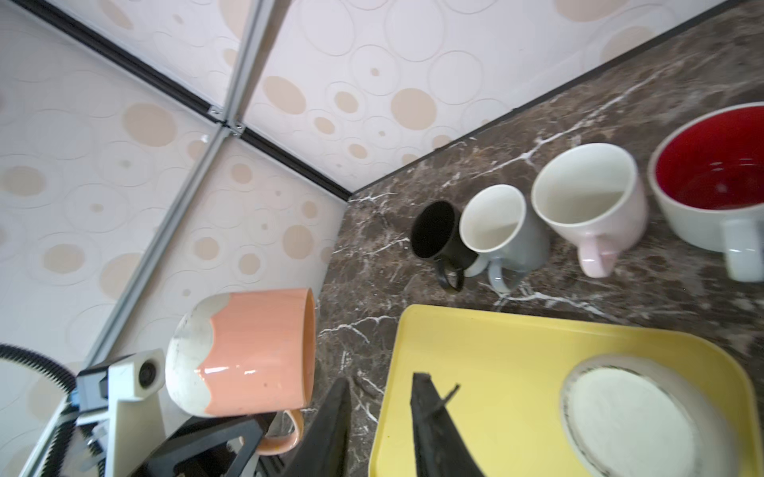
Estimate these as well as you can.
Which of the two gets the smaller horizontal pixel coordinate, the black mug at column 431, row 237 or the orange mug at column 240, row 366?
The orange mug.
Rebuilding this photo as paper cutout layers, should the black mug at column 431, row 237 be placed behind the pink-handled mug at column 587, row 192?
Yes.
If the pink-handled mug at column 587, row 192 started tipping sideways toward the black mug at column 431, row 237, which side of the pink-handled mug at column 587, row 192, left or right as the camera sees it, would need a brace?
Left.
Which direction, left or right in the image, do you nudge the orange mug at column 240, row 366 to move it farther from the pink-handled mug at column 587, row 192?
Left.
